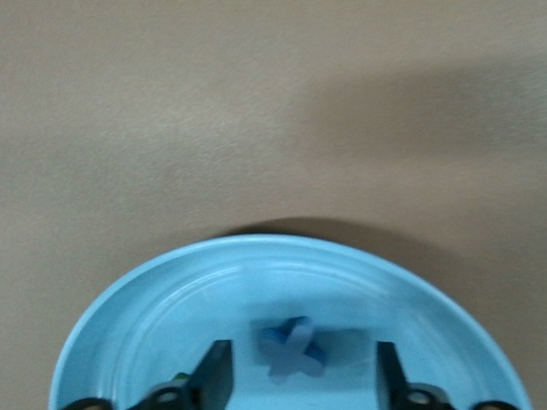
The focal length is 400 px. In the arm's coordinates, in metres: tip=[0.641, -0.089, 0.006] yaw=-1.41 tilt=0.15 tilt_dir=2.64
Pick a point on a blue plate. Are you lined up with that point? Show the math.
Blue plate: pixel (230, 287)
Spot straight below the gripper: (302, 374)
Error right in the picture: about -0.030 m
Error up in the picture: about 0.036 m
Picture right, in the arm's axes = (cos(yaw), sin(yaw)) = (cos(-1.41), sin(-1.41)) = (0.160, -0.987)
Picture up, in the arm's axes = (-sin(yaw), cos(yaw)) = (0.987, 0.160)
Move = error right * picture right + error up * picture up = -0.030 * (0.160, -0.987) + 0.036 * (0.987, 0.160) = (0.031, 0.035) m
Goal = tip + move = (0.641, -0.089) + (0.031, 0.035) = (0.672, -0.054) m
Distance to move = sqrt(0.031^2 + 0.035^2) = 0.047 m
Lined up (within 0.02 m)? 0.047 >= 0.02, so no
